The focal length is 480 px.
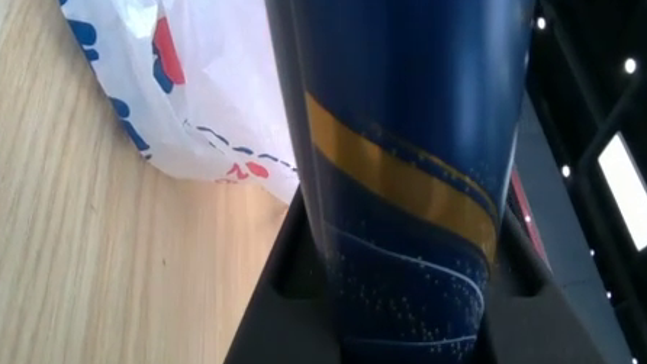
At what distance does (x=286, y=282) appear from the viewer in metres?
0.084

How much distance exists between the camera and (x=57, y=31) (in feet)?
0.475

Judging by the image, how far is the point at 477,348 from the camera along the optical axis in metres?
0.072

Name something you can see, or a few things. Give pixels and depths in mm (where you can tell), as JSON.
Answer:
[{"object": "blue pouch", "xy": [402, 102]}, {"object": "shopping bag", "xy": [141, 44], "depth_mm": 149}]

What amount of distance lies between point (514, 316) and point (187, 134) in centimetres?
13.9

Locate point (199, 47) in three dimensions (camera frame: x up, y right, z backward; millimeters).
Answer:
(45, -41, -161)

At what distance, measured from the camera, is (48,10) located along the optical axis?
5.61 inches

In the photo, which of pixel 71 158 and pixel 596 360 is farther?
pixel 71 158

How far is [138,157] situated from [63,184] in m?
0.050

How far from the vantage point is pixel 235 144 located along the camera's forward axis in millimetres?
185

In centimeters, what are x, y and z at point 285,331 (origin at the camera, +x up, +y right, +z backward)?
(-2.3, -0.6, -7.3)

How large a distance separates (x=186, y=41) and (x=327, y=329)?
0.120m

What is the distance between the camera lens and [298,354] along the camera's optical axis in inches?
2.75

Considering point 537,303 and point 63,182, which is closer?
point 537,303

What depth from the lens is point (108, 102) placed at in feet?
0.549

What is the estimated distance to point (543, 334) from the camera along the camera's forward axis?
70 mm

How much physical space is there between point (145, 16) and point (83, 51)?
0.022m
